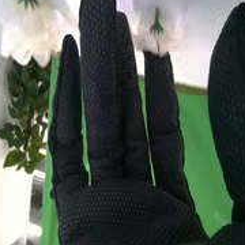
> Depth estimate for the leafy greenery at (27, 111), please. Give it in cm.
I'd say 258.3 cm.
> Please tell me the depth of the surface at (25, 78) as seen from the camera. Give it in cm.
About 247.8 cm.
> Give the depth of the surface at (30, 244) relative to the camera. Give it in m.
Somewhere near 3.316 m.
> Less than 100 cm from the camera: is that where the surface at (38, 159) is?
No.
